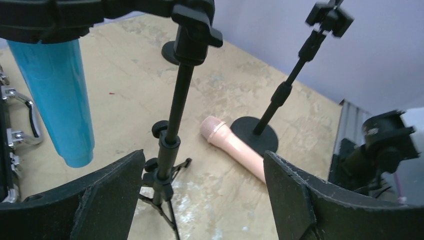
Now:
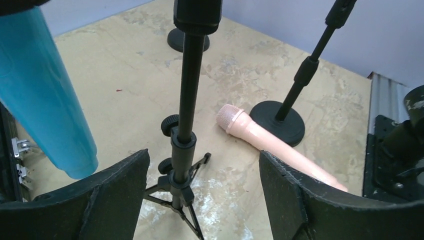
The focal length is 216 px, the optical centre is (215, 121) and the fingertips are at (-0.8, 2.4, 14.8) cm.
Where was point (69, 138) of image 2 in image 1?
[76, 129]
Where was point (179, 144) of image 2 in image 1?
[166, 145]
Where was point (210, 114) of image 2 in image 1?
[195, 124]
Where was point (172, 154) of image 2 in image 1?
[159, 153]
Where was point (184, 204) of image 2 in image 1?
[164, 199]
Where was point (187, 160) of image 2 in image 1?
[171, 160]
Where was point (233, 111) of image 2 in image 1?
[215, 122]
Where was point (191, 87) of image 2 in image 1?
[181, 101]
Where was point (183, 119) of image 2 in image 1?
[172, 123]
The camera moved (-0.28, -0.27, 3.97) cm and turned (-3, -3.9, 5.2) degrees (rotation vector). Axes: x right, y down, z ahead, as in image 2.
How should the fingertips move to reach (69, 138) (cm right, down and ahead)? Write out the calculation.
Same point in image 1: (76, 129)
Lens distortion: small
With the camera's turn undone = (76, 129) rotated by (3, 3.9, -5.2) degrees = (97, 129)
Parallax in x = 97 - 69 = 28 px
Pixels from centre = 97 - 215 = -118 px
Depth = (focal length * move right - pixels from centre * move ahead) / parallax = (216 * (-0.28) - (-118) * 3.97) / 28 = (-60.48 - (-468.46)) / 28 = 407.98 / 28 = 14.6 cm
Right of the camera = (x - centre x) * depth / focal length = (69 - 215) * 14.6 / 216 = -9.9 cm
Down from the camera = (y - centre y) * depth / focal length = (138 - 121) * 14.6 / 216 = 1.1 cm
Offset = (right, down, depth) - fingertips = (-9.9, 1.1, 14.6) - (-0.8, 2.4, 14.8) = (-9.1, -1.3, -0.2) cm
Between the fingers? no
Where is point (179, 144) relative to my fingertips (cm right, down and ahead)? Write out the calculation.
Same point in image 1: (166, 145)
Lens distortion: small
With the camera's turn undone = (166, 145) rotated by (3, 3.9, -5.2) degrees = (183, 137)
Parallax in y = 137 - 144 = -7 px, too small to triangulate
Estimated depth ≈ 16.1 cm
Right of the camera = (x - centre x) * depth / focal length = (179 - 215) * 16.1 / 216 = -2.7 cm
Down from the camera = (y - centre y) * depth / focal length = (144 - 121) * 16.1 / 216 = 1.7 cm
Offset = (right, down, depth) - fingertips = (-2.7, 1.7, 16.1) - (-0.8, 2.4, 14.8) = (-1.9, -0.7, 1.3) cm
Between the fingers? maybe
